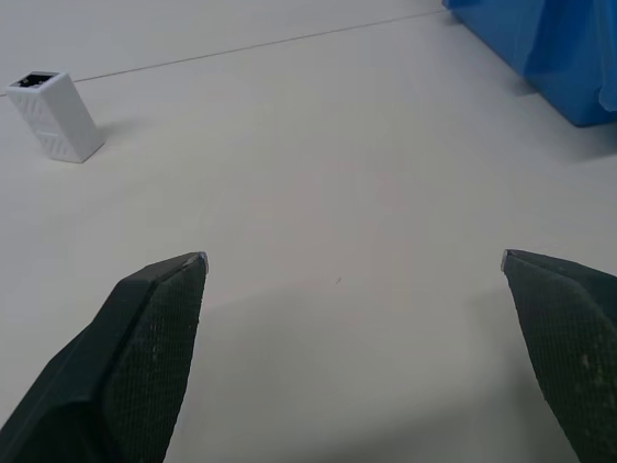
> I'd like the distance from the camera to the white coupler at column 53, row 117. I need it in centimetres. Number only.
18.3
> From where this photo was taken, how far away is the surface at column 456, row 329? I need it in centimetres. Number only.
11.4
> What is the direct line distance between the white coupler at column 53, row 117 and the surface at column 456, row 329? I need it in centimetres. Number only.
17.8
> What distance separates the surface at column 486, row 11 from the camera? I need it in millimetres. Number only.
218
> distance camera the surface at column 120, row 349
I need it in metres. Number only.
0.063
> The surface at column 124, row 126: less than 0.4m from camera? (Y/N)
Y
